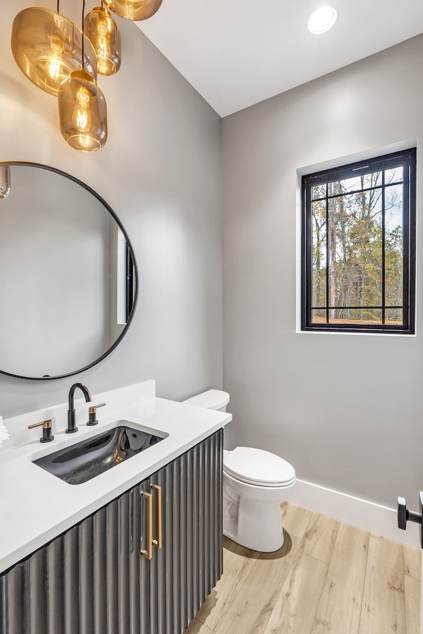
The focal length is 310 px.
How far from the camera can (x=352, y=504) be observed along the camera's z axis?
191cm

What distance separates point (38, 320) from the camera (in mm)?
1228

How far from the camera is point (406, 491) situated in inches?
69.5

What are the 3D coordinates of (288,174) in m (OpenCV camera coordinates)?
(0.53, -0.99, 2.12)

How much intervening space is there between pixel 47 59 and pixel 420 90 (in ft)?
6.18

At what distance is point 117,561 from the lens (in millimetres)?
882

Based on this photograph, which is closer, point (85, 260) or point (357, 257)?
point (85, 260)

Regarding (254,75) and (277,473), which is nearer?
(277,473)

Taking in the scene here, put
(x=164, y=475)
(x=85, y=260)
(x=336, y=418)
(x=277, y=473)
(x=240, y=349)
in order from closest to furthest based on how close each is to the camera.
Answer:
(x=164, y=475) → (x=85, y=260) → (x=277, y=473) → (x=336, y=418) → (x=240, y=349)

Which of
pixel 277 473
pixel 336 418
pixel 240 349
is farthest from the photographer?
pixel 240 349

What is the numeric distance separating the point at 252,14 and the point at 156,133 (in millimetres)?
769

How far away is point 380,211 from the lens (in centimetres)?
192

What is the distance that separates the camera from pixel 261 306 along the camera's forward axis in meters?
2.25

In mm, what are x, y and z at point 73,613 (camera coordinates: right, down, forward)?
(-351, 754, 779)

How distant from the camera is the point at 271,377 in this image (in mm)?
2221

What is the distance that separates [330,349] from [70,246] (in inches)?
64.0

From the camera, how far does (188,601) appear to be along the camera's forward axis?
1.18 m

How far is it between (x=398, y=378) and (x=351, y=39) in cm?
195

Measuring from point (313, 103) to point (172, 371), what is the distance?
6.53 feet

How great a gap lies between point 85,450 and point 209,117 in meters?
2.33

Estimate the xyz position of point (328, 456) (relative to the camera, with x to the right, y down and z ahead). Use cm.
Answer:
(77, 91, 201)

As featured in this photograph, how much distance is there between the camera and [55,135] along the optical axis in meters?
1.28
